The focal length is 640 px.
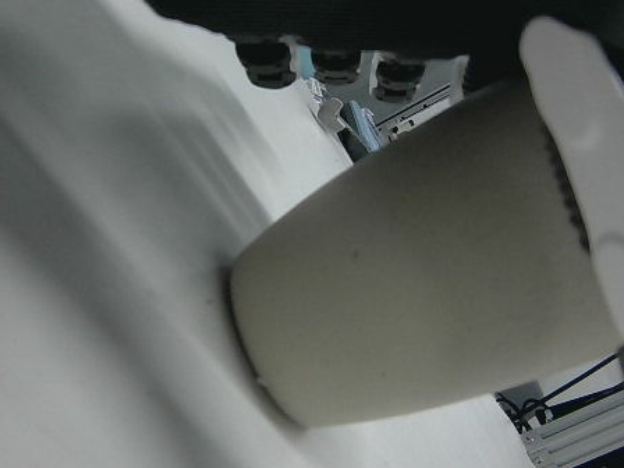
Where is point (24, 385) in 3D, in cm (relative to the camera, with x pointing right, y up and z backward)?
(-4.0, -2.1, -9.3)

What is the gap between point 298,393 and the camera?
14.7 centimetres

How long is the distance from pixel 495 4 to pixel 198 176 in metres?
0.125

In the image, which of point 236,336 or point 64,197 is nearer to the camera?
point 64,197

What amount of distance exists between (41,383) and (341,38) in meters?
0.067

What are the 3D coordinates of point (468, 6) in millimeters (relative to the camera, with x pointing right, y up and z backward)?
(22, 33, -90)

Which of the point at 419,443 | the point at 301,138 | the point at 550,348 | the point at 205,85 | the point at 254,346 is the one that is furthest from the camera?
the point at 301,138

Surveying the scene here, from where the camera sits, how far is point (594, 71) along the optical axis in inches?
2.88

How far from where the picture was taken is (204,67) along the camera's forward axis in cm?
26.7

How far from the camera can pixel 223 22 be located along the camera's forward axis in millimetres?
94

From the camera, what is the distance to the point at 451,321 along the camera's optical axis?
121mm

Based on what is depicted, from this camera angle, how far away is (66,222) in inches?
4.76

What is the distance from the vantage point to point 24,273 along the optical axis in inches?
4.07

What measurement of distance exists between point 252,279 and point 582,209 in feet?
0.264

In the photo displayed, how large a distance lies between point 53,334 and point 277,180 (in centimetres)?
19.4

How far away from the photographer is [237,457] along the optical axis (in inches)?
5.43

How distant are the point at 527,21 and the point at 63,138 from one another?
0.316 feet

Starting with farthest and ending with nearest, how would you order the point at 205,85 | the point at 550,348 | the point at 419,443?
the point at 419,443
the point at 205,85
the point at 550,348

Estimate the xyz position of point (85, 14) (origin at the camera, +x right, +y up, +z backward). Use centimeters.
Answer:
(-6.2, 6.0, -17.7)

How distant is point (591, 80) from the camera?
0.242 feet

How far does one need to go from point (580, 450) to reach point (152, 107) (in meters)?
0.786

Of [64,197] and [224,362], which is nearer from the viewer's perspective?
[64,197]

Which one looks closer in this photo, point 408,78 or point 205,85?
point 408,78
